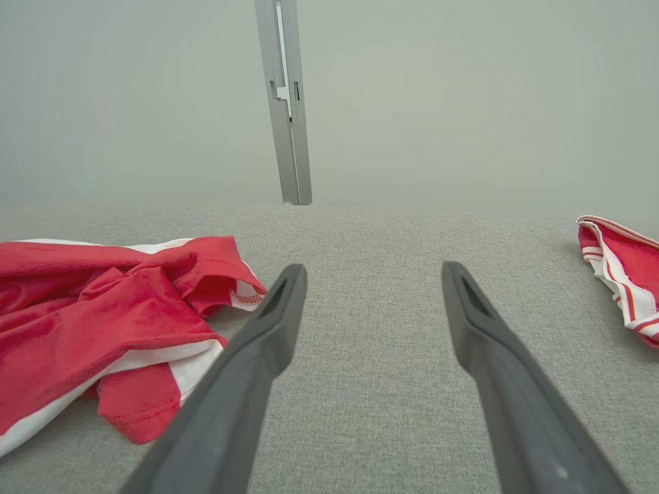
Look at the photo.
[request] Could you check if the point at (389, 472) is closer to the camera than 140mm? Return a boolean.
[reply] False
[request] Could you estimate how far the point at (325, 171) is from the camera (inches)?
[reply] 30.3in
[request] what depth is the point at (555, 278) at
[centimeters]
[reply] 29.6cm
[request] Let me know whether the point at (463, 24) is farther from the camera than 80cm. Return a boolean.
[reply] False
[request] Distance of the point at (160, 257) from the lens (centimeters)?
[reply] 25.6cm
